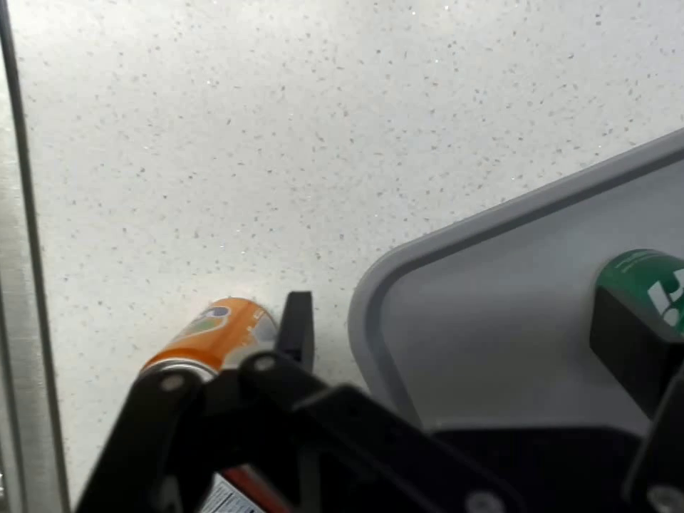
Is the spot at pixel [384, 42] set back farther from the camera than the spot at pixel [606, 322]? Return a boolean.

true

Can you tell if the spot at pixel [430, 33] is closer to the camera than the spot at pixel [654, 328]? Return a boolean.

false

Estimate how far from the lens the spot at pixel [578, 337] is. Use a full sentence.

The distance from the camera to the spot at pixel [578, 337] is 343 mm.

